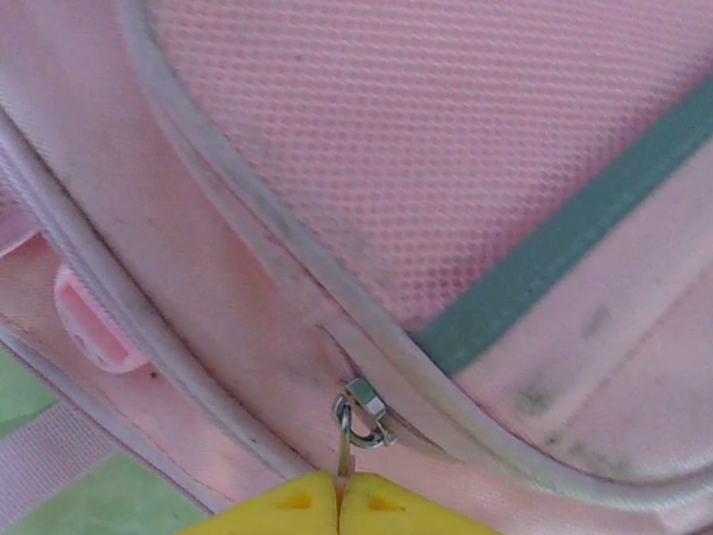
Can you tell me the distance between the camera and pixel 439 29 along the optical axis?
0.100 metres

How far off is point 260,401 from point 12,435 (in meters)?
0.123

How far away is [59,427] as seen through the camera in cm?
17.3

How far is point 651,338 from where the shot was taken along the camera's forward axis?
0.104m

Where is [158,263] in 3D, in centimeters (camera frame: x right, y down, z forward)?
(-3.3, -0.1, 9.3)

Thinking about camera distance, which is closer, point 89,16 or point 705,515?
point 89,16

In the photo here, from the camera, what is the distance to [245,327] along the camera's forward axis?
0.310ft

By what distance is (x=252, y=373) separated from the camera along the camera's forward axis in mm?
97

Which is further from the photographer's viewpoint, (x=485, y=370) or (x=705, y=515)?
(x=705, y=515)

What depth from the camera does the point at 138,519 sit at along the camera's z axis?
0.596ft

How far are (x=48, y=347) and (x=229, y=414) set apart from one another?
0.066 meters

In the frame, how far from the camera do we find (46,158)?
90mm

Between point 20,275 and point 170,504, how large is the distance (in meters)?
0.096

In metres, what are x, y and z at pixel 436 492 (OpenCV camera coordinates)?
(0.015, 0.043, 0.106)

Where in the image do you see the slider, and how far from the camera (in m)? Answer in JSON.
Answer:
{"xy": [365, 406], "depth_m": 0.091}

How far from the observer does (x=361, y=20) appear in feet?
0.313

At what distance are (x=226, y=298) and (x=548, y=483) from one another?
6.1 centimetres
